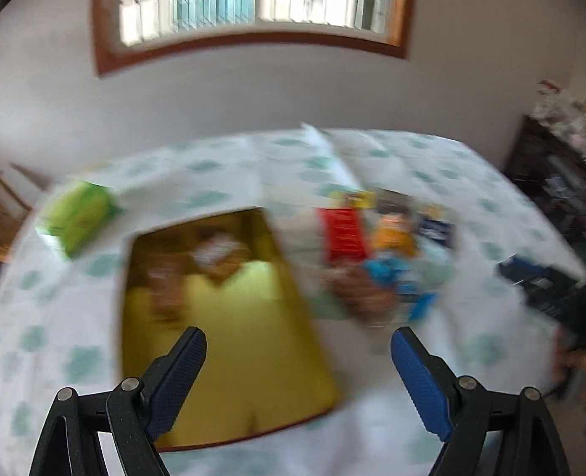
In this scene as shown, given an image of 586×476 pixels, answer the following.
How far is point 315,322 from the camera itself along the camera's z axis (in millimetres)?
257

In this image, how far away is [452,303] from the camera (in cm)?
27.3

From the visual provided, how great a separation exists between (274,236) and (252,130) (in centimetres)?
110.3

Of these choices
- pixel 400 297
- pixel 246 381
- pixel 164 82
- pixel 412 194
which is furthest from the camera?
pixel 164 82

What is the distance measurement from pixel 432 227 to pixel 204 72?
113.7 cm

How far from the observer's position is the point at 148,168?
483 mm

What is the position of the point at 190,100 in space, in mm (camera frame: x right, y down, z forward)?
(-480, -658, 1028)

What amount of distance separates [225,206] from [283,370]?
10.23 inches

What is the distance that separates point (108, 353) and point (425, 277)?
39.6cm

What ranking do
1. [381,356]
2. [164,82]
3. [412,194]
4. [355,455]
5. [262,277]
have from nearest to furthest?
[355,455] < [381,356] < [262,277] < [412,194] < [164,82]

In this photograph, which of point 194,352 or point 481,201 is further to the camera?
point 481,201

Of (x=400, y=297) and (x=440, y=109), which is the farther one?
(x=440, y=109)

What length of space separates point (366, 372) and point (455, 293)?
16.9 cm

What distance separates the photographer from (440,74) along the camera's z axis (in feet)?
3.74

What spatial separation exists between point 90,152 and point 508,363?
166.9cm

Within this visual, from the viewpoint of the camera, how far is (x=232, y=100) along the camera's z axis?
42.77 inches

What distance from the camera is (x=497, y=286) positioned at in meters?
0.29

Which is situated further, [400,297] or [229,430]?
[400,297]

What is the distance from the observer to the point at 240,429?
0.571ft

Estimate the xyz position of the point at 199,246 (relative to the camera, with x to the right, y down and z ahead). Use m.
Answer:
(-0.120, 0.010, 0.316)

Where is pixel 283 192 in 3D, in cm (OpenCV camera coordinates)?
(-1.5, -7.5, 41.7)

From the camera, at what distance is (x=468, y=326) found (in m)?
0.25

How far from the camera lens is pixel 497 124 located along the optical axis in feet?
4.71
